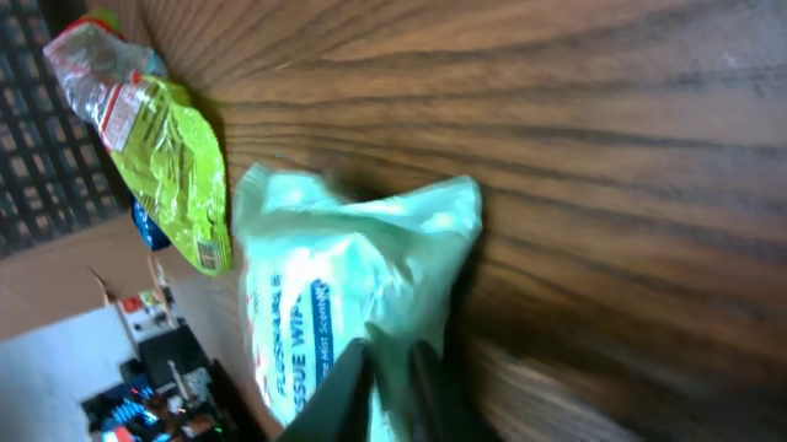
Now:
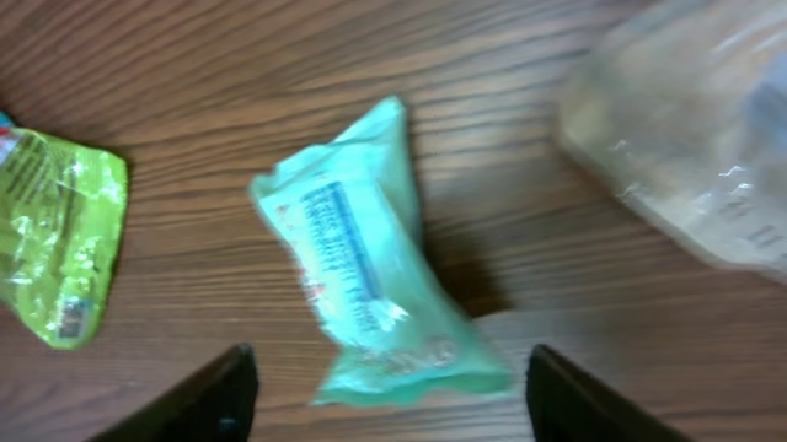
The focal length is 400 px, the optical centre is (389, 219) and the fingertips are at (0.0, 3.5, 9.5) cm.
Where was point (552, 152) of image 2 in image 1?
out of view
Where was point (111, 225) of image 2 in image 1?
[217, 184]
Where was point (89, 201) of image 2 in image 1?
[196, 159]
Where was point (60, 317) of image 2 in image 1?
[198, 253]
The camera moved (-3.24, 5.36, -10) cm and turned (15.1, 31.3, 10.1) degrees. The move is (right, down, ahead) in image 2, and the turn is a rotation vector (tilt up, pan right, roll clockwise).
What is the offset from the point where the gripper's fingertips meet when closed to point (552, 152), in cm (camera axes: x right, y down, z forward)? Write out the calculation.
Match in image 1: out of view, so can't triangulate
Estimated depth ≈ 16.2 cm
Right of the camera = (x − centre x) × depth ÷ focal length = (552 − 389) × 16.2 ÷ 400 = 6.6 cm
Down from the camera = (y − centre y) × depth ÷ focal length = (152 − 219) × 16.2 ÷ 400 = -2.7 cm
Offset = (right, down, depth) − fingertips = (6.6, -2.7, 16.2) − (0.0, 3.5, 9.5) = (6.6, -6.2, 6.7) cm
Between the fingers? no
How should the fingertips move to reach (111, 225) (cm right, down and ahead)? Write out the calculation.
Match in image 1: (217, 184)
Lens distortion: small
Without the rotation = (217, 184) rotated by (-15.1, -31.3, -10.1) degrees = (-181, 383)
Disparity in x = -181 − 111 = -292 px
Pixels from centre = -181 − 389 = -570 px
Depth = (focal length × move right − pixels from centre × move ahead) ÷ disparity = (400 × (-3.24) − (-570) × (-10)) ÷ (-292) = (-1296 − 5700) ÷ (-292) = -6996 ÷ (-292) = 24.0 cm
Right of the camera ≈ -16.9 cm
Down from the camera ≈ 0.4 cm
Offset = (right, down, depth) − fingertips = (-16.9, 0.4, 24.0) − (0.0, 3.5, 9.5) = (-16.9, -3.1, 14.5) cm
Between the fingers? no
